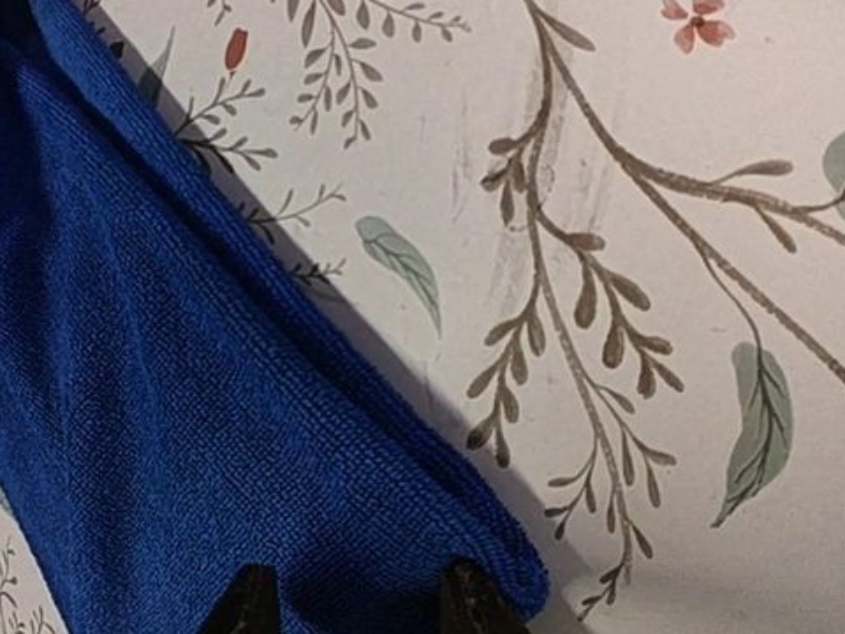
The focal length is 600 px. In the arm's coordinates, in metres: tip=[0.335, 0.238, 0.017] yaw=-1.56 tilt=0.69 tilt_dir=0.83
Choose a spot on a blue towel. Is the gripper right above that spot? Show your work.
Blue towel: at (182, 425)
Spot straight below the gripper: (369, 579)
Offset right in the picture ≈ -0.045 m
Offset up in the picture ≈ 0.022 m
Picture right, in the arm's axes = (cos(yaw), sin(yaw)) = (cos(-1.56), sin(-1.56)) = (0.011, -1.000)
Picture up, in the arm's axes = (-sin(yaw), cos(yaw)) = (1.000, 0.011)
Move = offset right * picture right + offset up * picture up = -0.045 * (0.011, -1.000) + 0.022 * (1.000, 0.011) = (0.022, 0.045) m
New position = tip + move = (0.335, 0.238) + (0.022, 0.045) = (0.357, 0.283) m
Length of the move = sqrt(0.022^2 + 0.045^2) = 0.050 m
Lined up (within 0.02 m)? 0.050 >= 0.02, so no
